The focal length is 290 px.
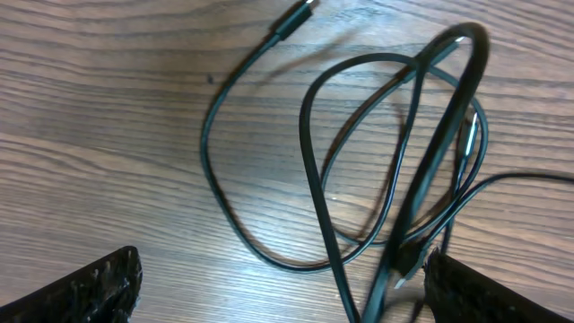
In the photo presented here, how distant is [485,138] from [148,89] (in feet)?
0.73

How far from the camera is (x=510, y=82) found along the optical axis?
0.609 ft

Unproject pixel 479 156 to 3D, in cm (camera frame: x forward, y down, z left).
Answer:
(20.4, -0.4, -13.5)

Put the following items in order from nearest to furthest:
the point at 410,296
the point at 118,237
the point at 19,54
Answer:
the point at 19,54 < the point at 118,237 < the point at 410,296

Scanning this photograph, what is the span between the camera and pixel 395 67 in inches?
7.05

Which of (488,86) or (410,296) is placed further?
(410,296)

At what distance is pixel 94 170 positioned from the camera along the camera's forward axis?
19.5 cm

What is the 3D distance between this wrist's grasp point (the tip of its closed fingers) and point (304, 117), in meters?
0.11

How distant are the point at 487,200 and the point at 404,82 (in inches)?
4.57

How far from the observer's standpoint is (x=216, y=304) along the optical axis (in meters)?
0.24

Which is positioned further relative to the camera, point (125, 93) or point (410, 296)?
point (410, 296)

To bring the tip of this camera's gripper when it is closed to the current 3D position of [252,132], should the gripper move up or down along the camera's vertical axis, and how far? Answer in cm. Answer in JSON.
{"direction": "up", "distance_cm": 5.3}

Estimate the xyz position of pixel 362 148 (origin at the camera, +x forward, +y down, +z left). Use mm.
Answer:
(198, -9, -51)

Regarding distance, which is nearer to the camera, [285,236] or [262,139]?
[262,139]

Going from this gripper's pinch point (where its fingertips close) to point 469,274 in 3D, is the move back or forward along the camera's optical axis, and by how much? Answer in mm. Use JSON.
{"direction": "back", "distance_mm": 19}

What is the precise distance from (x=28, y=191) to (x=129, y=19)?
139 millimetres

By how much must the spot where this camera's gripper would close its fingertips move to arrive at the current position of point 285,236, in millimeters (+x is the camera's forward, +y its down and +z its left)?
(126, 23, 1)

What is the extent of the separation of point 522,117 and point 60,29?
29.2 cm

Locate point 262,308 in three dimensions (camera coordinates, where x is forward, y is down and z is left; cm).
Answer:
(24.8, 12.5, 2.2)

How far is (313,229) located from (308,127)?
0.08 m

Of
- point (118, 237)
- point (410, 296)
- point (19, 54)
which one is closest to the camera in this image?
point (19, 54)

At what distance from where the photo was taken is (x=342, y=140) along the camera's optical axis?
0.638ft

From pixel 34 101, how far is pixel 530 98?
12.41 inches

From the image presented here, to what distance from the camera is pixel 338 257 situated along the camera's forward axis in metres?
0.23

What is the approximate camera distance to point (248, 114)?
186 mm

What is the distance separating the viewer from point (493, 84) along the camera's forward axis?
186 millimetres

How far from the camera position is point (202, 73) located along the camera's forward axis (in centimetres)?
17.5
